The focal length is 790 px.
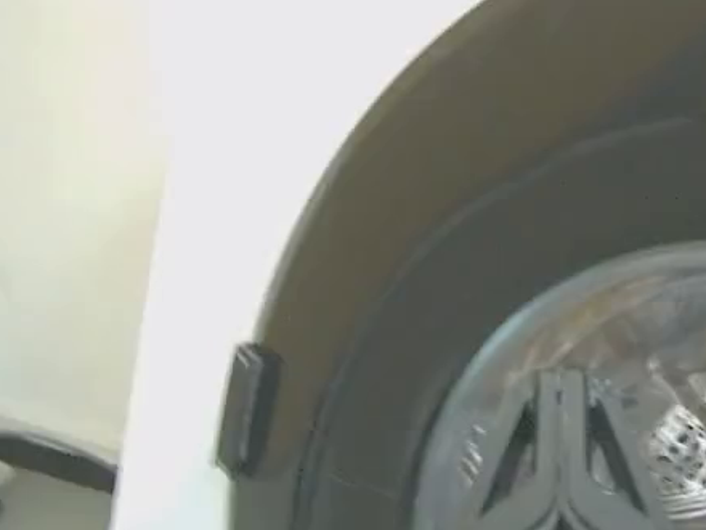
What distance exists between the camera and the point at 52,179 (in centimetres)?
103.9

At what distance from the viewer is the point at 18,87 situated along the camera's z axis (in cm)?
101.9

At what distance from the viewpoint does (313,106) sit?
374mm

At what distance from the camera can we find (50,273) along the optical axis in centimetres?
107.2

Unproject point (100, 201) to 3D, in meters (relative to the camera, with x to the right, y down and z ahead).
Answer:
(-0.281, -0.069, 1.030)

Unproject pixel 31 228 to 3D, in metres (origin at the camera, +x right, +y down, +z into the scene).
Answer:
(-0.365, -0.037, 1.063)

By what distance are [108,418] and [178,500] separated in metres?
0.70

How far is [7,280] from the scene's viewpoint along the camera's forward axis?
1.09 metres

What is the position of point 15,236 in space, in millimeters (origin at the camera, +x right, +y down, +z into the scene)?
(-386, -28, 1070)

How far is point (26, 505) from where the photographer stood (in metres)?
1.10

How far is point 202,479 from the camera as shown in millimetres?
429

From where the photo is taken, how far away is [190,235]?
400 millimetres

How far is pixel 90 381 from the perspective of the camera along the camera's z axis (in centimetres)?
109.5
